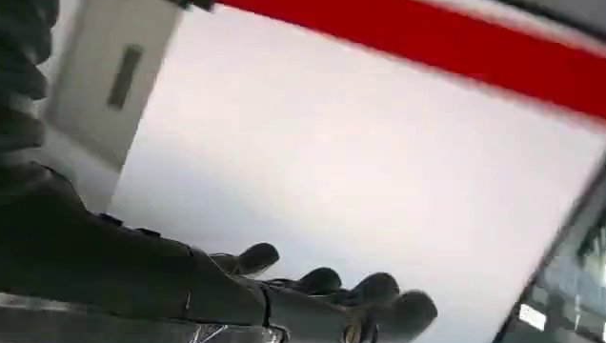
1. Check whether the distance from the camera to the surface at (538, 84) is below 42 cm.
Yes.
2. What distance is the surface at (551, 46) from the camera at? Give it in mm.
240 mm.
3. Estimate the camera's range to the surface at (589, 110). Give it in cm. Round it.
24 cm.
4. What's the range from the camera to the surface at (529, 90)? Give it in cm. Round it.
25 cm.
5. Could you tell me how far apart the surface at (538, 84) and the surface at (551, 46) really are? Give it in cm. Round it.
2 cm.
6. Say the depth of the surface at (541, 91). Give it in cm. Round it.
25 cm.
